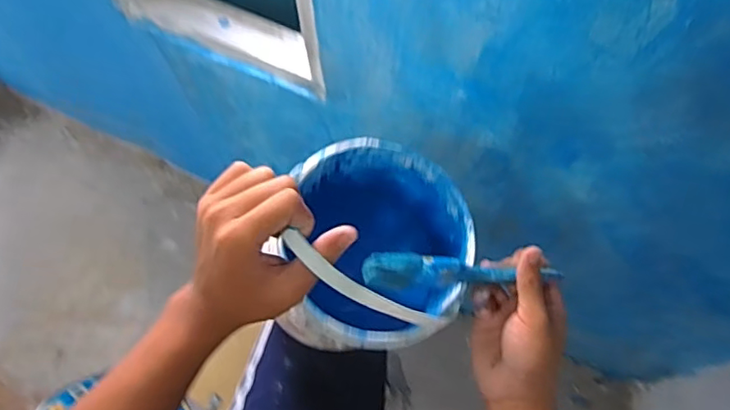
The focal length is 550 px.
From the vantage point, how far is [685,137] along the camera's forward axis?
2.007 feet

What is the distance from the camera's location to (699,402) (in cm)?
111.4

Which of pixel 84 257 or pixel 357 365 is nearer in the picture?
pixel 357 365

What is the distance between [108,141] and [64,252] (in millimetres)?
389

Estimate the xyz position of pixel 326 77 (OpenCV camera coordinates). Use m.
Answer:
(-0.059, -0.197, 0.851)

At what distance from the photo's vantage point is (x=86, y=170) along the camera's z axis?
5.704ft

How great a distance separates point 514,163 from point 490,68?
20.3 cm

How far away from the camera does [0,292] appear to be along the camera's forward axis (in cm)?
153.6

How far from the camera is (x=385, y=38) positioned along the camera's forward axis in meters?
0.707

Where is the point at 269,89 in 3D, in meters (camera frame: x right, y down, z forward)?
(-0.169, -0.204, 0.978)

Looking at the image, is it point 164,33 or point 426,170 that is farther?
point 164,33

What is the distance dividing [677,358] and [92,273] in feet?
4.943

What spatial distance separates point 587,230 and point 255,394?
0.566 m

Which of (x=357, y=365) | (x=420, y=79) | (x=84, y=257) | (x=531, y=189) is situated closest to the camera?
(x=357, y=365)

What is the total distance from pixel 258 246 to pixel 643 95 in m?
0.450

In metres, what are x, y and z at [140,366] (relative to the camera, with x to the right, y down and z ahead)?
(-0.162, 0.116, 0.398)

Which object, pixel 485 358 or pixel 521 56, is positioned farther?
pixel 521 56

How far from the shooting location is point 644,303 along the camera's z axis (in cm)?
104.7

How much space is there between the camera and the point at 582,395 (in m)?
1.442

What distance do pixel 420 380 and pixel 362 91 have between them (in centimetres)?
84.9

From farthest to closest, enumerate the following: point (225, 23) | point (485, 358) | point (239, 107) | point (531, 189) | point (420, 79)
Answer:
1. point (239, 107)
2. point (225, 23)
3. point (531, 189)
4. point (420, 79)
5. point (485, 358)

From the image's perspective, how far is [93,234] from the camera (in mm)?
1641

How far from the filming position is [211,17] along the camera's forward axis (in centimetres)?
96.6
